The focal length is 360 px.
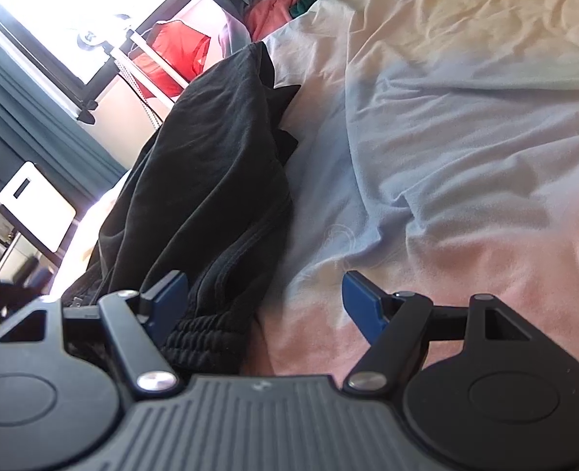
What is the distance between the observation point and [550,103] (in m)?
0.21

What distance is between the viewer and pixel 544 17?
0.27 m

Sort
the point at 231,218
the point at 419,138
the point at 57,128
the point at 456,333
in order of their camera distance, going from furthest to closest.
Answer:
the point at 57,128 → the point at 231,218 → the point at 419,138 → the point at 456,333

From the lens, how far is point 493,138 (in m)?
0.23

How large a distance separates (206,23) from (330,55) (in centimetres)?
125.0

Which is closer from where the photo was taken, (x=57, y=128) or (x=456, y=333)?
(x=456, y=333)

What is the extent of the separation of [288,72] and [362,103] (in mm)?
244

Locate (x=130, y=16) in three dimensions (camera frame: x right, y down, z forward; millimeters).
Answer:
(-679, -926, 1227)

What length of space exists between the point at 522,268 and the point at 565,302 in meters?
0.03

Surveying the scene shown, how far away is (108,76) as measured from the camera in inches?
65.65

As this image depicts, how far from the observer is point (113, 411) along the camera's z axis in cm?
4.9

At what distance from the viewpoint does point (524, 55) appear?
0.852ft

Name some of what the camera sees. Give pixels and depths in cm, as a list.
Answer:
- ribbed waistband [208,339]: 25.3 cm
- bed [475,143]: 23.6 cm

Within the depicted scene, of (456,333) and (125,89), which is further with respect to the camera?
(125,89)

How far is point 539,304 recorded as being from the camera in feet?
0.48

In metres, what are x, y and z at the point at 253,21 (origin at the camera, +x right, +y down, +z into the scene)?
(-0.141, -0.875, 1.295)

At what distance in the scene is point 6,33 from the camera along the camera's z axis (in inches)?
54.88

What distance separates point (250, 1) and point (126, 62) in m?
0.62
